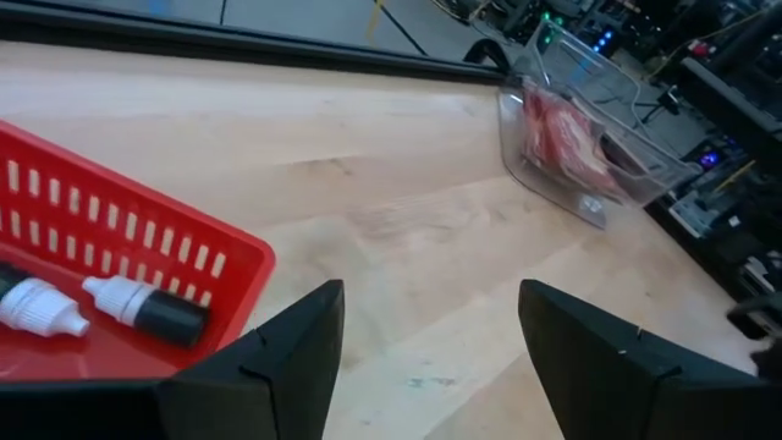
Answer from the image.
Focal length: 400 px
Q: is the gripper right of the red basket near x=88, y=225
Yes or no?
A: yes
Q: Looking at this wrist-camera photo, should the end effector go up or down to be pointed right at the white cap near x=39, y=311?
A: down
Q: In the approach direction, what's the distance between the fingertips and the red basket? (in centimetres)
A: 4.6
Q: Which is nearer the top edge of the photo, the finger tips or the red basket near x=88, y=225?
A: the red basket near x=88, y=225
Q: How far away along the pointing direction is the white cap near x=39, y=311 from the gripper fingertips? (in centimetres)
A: 2.3
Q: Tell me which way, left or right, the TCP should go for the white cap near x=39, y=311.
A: left
